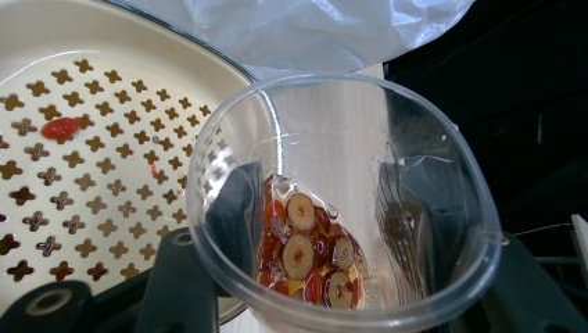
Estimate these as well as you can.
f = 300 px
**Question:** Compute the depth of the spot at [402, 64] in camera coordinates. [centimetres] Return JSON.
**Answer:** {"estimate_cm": 166.3}

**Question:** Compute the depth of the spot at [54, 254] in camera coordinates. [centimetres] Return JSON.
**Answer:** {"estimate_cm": 12.1}

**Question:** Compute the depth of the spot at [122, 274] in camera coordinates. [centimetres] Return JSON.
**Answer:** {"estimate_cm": 13.5}

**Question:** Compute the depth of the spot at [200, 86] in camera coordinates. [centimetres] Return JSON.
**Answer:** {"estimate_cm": 17.8}

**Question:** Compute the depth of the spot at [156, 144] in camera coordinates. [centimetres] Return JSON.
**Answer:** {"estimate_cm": 15.8}

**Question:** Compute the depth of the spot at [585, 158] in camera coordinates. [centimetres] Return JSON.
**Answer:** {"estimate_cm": 133.7}

